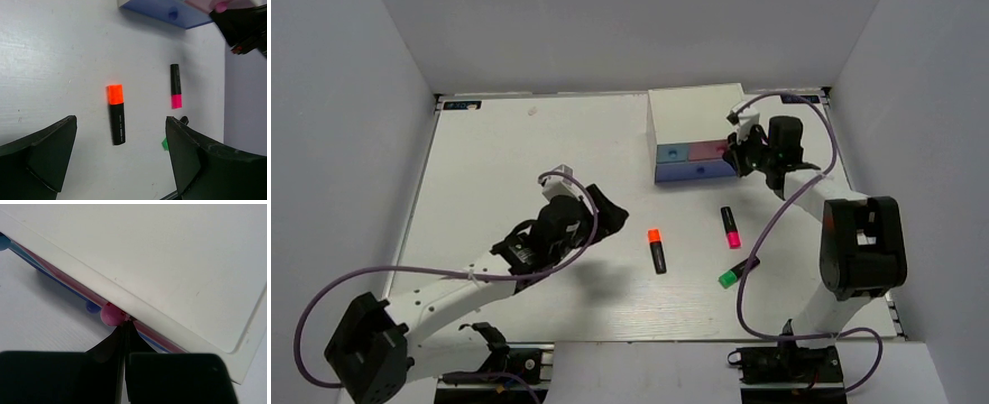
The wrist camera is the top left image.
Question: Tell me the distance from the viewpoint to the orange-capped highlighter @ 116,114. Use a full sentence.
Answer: The orange-capped highlighter @ 116,114 appears at a camera distance of 29.9 centimeters.

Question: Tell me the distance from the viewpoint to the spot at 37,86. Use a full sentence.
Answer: The spot at 37,86 appears at a camera distance of 22.6 centimeters.

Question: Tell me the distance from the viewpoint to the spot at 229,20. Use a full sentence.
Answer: The spot at 229,20 appears at a camera distance of 32.8 centimeters.

